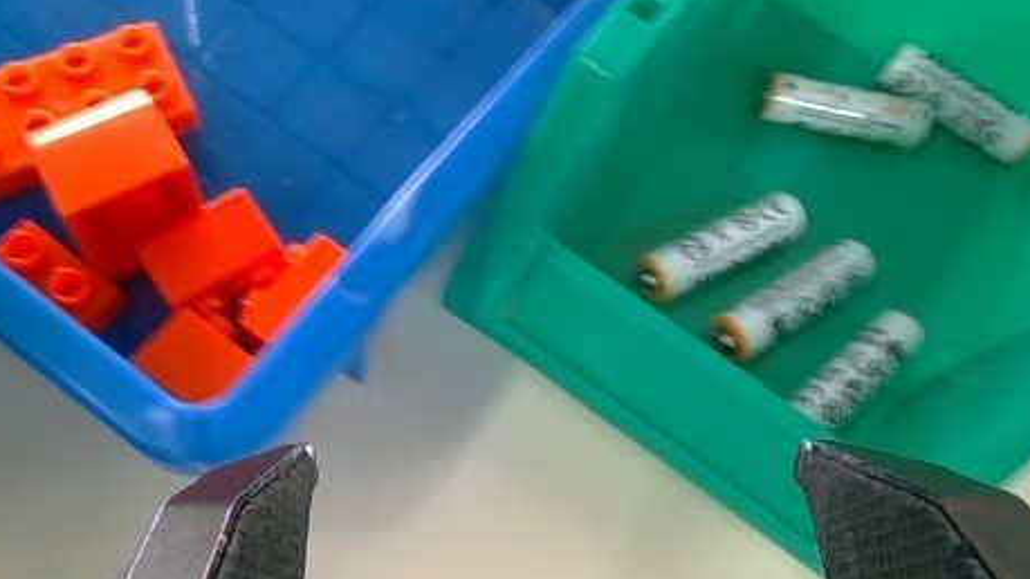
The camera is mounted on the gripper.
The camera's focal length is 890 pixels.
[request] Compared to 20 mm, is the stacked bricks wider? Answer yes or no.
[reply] yes
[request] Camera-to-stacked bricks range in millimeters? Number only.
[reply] 202
